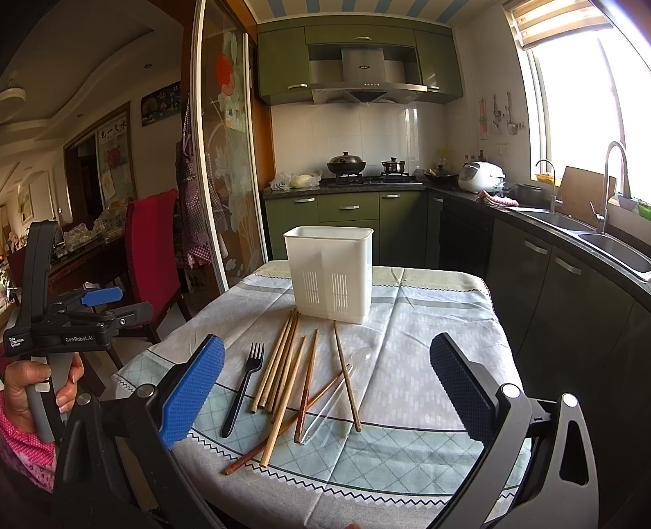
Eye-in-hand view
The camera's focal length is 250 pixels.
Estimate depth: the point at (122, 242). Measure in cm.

134.6

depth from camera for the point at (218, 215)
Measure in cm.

114.7

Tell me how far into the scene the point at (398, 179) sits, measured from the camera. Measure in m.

1.986

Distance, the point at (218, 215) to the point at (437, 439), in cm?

122.2

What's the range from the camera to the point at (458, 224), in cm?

135.9

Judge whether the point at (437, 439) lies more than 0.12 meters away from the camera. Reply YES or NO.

YES

